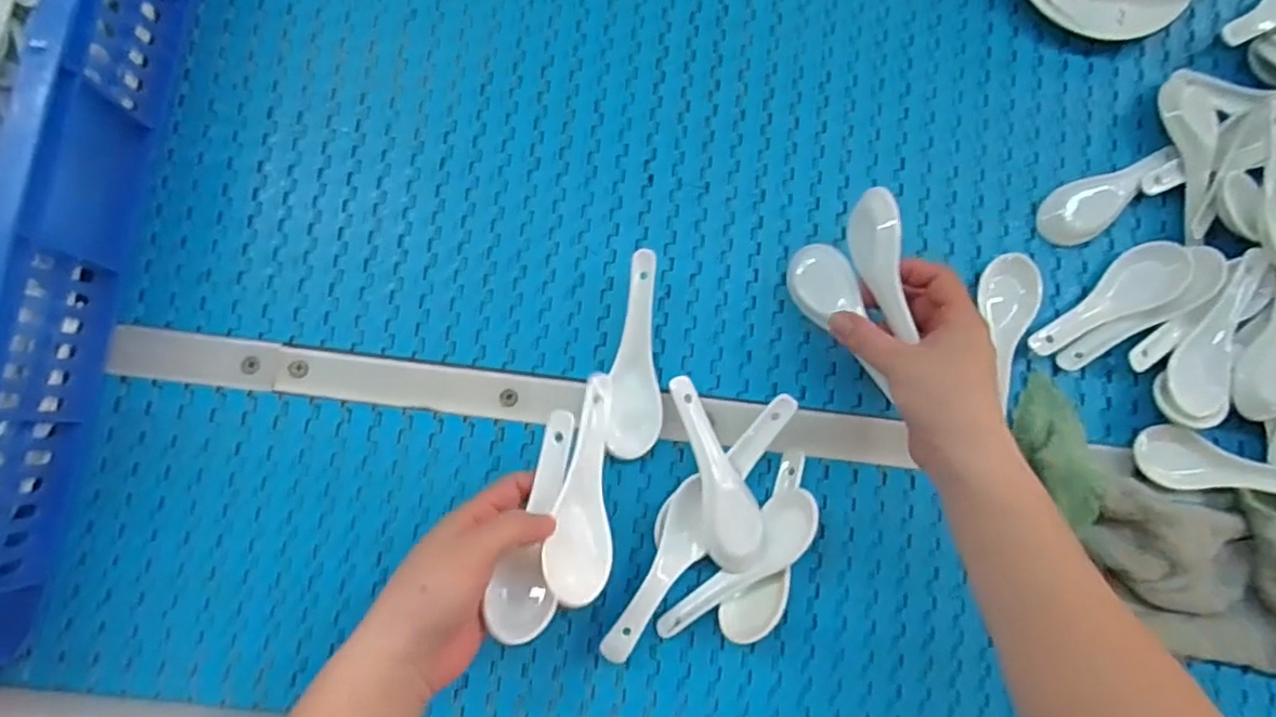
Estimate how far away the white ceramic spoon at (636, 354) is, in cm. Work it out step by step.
Edges: (639, 249), (633, 460)
Real span across the view ≈ 13.4 cm
Span in pixels = √((639 - 633)² + (460 - 249)²) = 211 px
Focal length ≈ 700 px
Distance from the camera = focal length · real span / span in pixels = 700 · 13.4 / 211 = 44.5 cm
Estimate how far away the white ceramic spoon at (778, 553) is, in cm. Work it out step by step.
Edges: (804, 489), (666, 639)
Real span across the view ≈ 12.7 cm
Span in pixels = √((804 - 666)² + (639 - 489)²) = 204 px
Distance from the camera = focal length · real span / span in pixels = 700 · 12.7 / 204 = 43.6 cm
